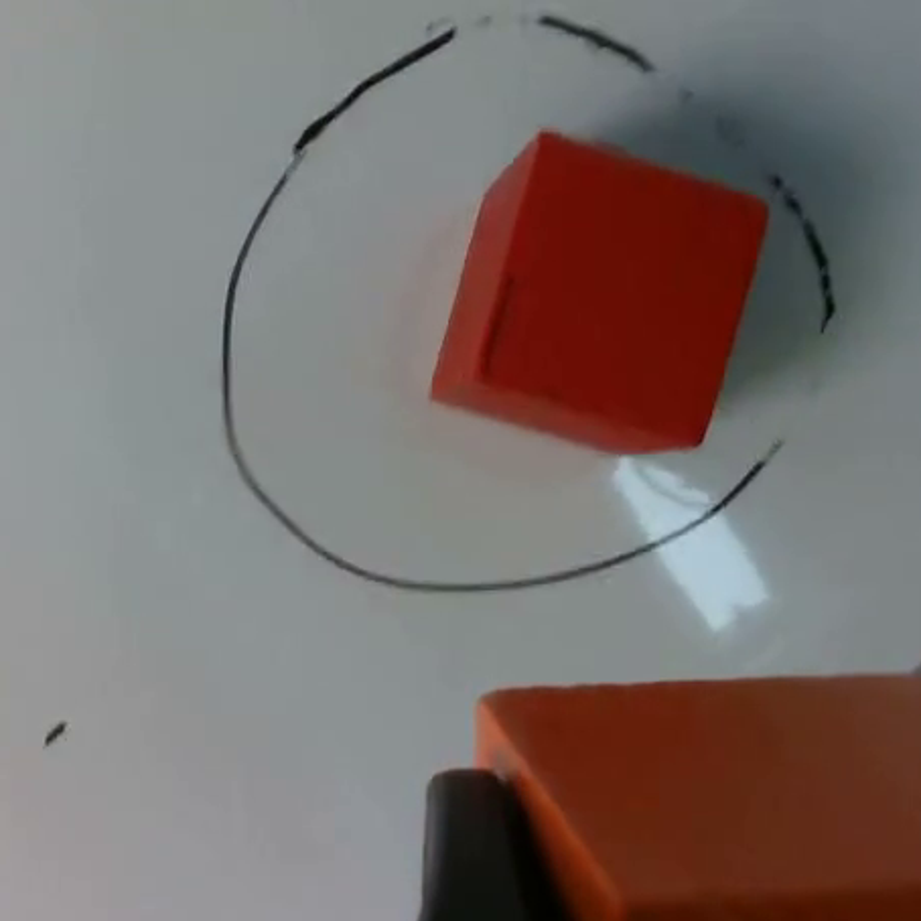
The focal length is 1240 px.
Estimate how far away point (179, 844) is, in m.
0.295
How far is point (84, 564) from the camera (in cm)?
29.3
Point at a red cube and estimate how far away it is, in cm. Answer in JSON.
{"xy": [611, 262], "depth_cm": 24.3}
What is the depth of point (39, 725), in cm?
29.3
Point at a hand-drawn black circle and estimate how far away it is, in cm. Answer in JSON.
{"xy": [498, 587], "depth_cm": 29.9}
